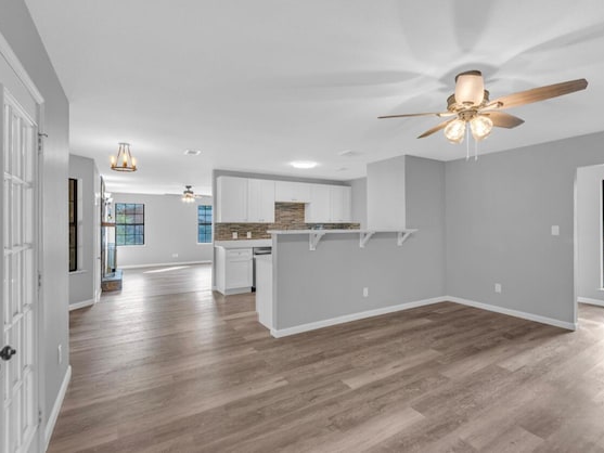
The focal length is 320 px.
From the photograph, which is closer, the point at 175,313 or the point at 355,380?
the point at 355,380

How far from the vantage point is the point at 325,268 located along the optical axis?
4161mm

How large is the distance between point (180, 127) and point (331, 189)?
169 inches

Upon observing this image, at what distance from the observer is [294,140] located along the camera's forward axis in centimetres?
409

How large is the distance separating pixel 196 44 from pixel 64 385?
275 centimetres

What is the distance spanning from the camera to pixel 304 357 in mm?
3182

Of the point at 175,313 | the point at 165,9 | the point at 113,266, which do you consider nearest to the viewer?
the point at 165,9

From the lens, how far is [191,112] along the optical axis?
309 centimetres

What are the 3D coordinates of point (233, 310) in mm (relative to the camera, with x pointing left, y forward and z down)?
(1053, 4997, 1310)

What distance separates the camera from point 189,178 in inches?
292

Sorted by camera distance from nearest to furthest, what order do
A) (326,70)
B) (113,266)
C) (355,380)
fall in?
(326,70) < (355,380) < (113,266)

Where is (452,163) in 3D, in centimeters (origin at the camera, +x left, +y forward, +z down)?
(-255, 523, -107)

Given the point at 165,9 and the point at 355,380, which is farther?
the point at 355,380

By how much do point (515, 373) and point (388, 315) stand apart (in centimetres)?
191

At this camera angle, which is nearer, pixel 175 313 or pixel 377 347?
pixel 377 347

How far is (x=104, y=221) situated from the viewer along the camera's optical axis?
6.99m

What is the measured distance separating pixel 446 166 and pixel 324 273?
2.97 m

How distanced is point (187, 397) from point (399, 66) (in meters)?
2.90

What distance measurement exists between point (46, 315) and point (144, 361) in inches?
53.4

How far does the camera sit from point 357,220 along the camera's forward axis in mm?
7372

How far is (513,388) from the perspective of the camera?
2472 mm

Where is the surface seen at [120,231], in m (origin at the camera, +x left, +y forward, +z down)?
(5.88, 10.64, 0.16)

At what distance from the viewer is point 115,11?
166 centimetres
